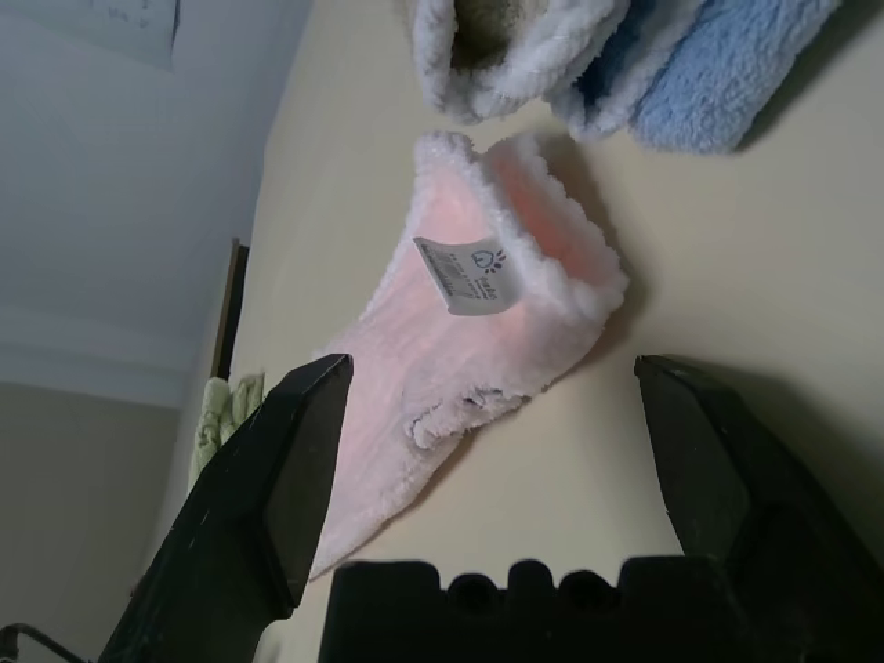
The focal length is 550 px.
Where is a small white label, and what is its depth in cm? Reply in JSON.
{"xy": [474, 275], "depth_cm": 15.0}
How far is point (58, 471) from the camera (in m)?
1.996
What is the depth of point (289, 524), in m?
0.087
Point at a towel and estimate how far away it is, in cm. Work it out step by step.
Position in the image: (738, 54)
Opposite edges: (688, 34), (771, 94)
Span in pixels = √((771 − 688)² + (94 − 34)²) = 102 px
Real span ≈ 2.1 cm
Distance from the camera = focal length × real span / span in pixels = 550 × 2.1 / 102 = 11.3 cm
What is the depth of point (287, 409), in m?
0.098
